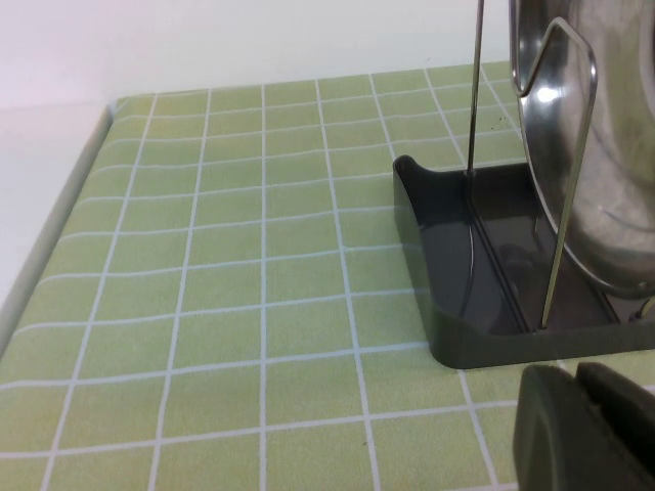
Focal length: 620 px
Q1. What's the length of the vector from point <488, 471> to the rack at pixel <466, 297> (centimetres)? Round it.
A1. 11

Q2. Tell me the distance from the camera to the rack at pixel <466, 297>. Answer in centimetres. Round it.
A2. 36

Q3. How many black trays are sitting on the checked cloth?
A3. Just one.

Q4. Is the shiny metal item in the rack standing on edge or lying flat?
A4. It is standing on edge, leaning in the rack.

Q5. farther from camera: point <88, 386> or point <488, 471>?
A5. point <88, 386>

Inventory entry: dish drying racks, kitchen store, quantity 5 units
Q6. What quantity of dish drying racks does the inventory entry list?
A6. The entry lists 5 units.

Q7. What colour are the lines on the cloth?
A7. The lines on the cloth are white.

